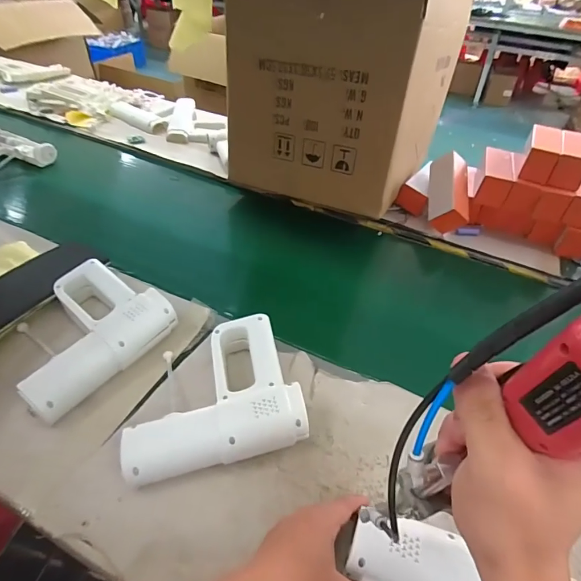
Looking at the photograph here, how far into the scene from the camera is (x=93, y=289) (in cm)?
65.0

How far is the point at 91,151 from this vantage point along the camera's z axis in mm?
1113

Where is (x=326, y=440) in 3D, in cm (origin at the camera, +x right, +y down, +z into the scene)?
(4.5, 19.1, 50.9)

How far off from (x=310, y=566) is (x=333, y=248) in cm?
71.7

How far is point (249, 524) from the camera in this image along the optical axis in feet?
1.429

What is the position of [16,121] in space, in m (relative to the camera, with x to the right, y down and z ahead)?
(-0.879, -0.541, 1.281)

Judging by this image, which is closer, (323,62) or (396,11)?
(396,11)

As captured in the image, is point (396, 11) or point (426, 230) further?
point (426, 230)

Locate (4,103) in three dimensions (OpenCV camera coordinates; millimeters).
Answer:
(-974, -635, 1361)

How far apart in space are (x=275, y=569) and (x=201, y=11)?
50.6 centimetres

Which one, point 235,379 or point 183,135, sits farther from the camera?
point 183,135

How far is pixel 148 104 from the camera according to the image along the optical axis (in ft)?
4.446

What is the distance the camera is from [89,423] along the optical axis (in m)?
0.511

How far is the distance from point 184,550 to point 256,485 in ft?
0.318

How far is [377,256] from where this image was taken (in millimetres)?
949

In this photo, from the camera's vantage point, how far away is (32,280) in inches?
28.26

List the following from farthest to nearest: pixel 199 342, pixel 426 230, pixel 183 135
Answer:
1. pixel 183 135
2. pixel 426 230
3. pixel 199 342

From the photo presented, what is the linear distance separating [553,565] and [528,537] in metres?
0.026

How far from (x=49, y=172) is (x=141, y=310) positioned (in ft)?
2.376

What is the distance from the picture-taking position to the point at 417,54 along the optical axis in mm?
676

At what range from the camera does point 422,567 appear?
14.48 inches

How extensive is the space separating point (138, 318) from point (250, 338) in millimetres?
156

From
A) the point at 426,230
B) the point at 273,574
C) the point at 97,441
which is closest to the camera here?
the point at 273,574
